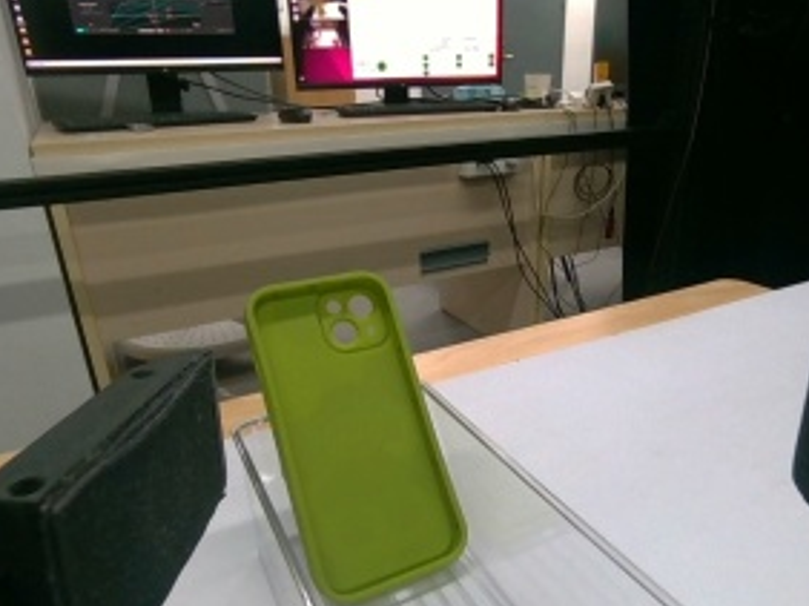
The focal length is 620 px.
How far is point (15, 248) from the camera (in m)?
1.185
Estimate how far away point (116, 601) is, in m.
0.066
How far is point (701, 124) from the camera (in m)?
1.405
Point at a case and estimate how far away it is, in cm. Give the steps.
Location: (354, 435)
Edges: (305, 281), (400, 588)
Apparent span = √((400 - 305)² + (588 - 281)²) = 321 px
Physical span ≈ 15.5 cm
Depth = focal length × physical span / apparent span = 620 × 15.5 / 321 = 29.9 cm
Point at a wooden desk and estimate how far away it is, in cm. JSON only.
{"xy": [305, 208], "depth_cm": 145.0}
